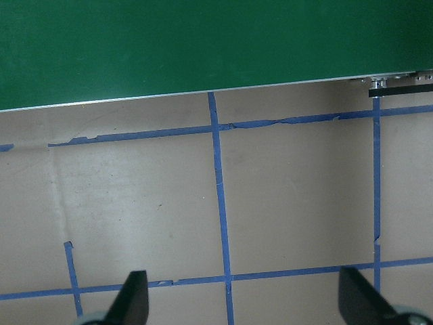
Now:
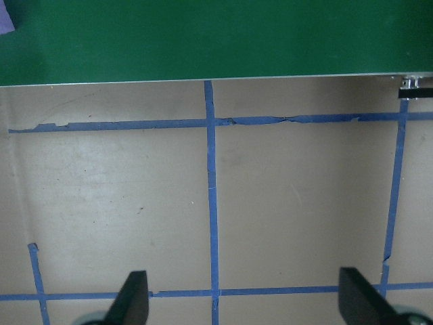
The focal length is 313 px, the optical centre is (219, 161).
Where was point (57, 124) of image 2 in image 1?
[88, 137]
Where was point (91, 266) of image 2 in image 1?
[119, 259]
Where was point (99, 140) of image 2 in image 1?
[123, 148]
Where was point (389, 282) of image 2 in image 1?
[381, 260]
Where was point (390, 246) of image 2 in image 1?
[379, 227]
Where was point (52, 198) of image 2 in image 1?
[84, 200]
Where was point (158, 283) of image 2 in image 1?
[177, 272]
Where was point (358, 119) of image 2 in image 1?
[338, 118]
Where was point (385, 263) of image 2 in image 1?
[376, 243]
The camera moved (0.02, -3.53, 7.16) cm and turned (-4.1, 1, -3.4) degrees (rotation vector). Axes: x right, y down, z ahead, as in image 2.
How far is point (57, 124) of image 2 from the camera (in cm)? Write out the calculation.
Same point in image 1: (88, 137)
Lens distortion: small
Without the rotation = (88, 137) rotated by (4.1, -1, 3.4) degrees = (83, 106)
Shift in x = 83 - 57 = 26 px
Pixels from centre = 83 - 219 = -136 px
Depth = (focal length × move right - pixels from centre × move ahead) / shift = (313 × 0.02 - (-136) × 7.16) / 26 = (6.26 - (-973.76)) / 26 = 980.02 / 26 = 37.7 cm
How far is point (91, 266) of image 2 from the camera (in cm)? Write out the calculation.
Same point in image 1: (119, 259)
Lens distortion: small
Without the rotation = (119, 259) rotated by (4.1, -1, 3.4) degrees = (110, 229)
Shift in y = 229 - 266 = -37 px
Pixels from centre = 229 - 161 = 68 px
Depth = (focal length × move down - pixels from centre × move ahead) / shift = (313 × (-3.53) - 68 × 7.16) / (-37) = (-1104.89 - 486.88) / (-37) = -1591.77 / (-37) = 43.0 cm
